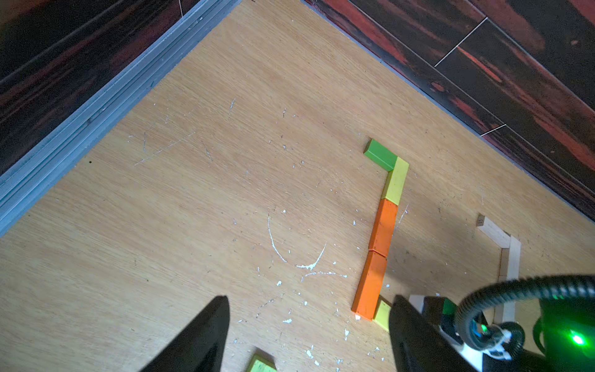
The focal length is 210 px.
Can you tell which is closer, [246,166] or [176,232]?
[176,232]

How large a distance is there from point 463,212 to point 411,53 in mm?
338

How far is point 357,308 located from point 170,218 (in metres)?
0.279

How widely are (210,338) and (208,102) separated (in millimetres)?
322

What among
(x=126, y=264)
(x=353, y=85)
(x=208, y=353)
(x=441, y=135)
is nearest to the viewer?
(x=208, y=353)

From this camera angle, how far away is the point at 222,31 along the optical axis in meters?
0.368

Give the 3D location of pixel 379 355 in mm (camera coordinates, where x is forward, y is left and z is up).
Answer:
(305, -108, -229)

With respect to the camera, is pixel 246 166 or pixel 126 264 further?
pixel 246 166

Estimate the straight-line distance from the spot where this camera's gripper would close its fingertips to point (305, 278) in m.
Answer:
0.216

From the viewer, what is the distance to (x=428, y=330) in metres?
0.073

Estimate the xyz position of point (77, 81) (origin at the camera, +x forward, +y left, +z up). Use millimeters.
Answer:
(278, 303, 133)

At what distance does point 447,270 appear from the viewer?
384mm

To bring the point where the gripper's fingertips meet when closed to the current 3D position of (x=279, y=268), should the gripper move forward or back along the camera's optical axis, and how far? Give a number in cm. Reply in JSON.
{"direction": "forward", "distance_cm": 19.6}

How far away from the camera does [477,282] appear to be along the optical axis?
1.313 ft

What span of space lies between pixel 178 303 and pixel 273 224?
142mm

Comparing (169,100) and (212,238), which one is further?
(169,100)

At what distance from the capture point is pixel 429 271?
372 millimetres

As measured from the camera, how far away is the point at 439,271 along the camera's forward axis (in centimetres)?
37.8

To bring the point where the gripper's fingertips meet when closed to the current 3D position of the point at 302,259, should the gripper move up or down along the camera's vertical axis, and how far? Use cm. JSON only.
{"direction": "down", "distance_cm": 4.7}

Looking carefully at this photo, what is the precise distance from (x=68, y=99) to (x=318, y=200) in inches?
14.44

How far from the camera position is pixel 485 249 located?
1.414 feet

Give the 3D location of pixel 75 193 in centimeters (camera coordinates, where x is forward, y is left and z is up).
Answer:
(24.1, 26.5, -0.6)

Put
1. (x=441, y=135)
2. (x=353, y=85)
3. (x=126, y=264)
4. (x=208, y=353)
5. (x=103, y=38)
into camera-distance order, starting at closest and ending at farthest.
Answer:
(x=208, y=353) < (x=126, y=264) < (x=103, y=38) < (x=353, y=85) < (x=441, y=135)

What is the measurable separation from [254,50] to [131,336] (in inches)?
16.70

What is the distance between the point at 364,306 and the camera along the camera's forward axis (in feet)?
0.995

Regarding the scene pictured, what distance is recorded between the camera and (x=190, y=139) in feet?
0.976

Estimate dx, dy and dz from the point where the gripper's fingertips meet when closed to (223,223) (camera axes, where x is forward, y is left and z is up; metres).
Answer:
(0.188, 0.111, 0.005)
